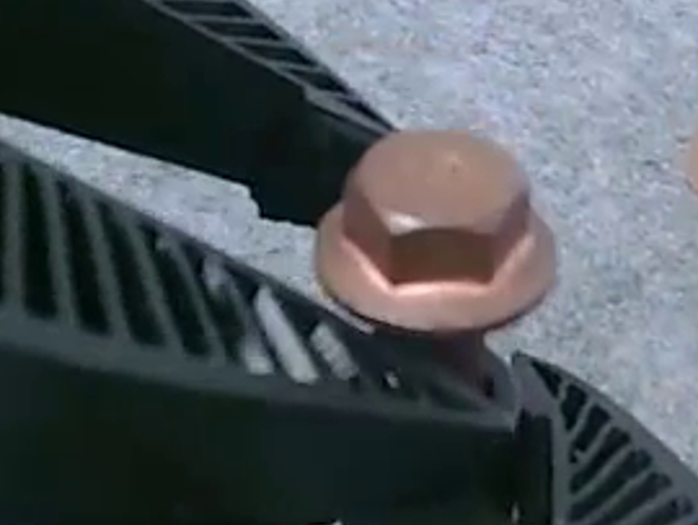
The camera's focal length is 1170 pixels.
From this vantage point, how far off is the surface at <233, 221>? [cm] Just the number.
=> 32.4
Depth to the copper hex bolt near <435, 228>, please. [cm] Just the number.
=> 11.0
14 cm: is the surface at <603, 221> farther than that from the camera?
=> Yes.
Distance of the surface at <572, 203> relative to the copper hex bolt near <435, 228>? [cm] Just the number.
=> 24.1
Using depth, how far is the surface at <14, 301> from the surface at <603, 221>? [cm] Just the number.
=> 27.5
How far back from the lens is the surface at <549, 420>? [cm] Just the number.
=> 11.7
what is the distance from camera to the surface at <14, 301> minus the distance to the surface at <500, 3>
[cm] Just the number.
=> -31.9
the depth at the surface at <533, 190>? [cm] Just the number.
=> 34.5
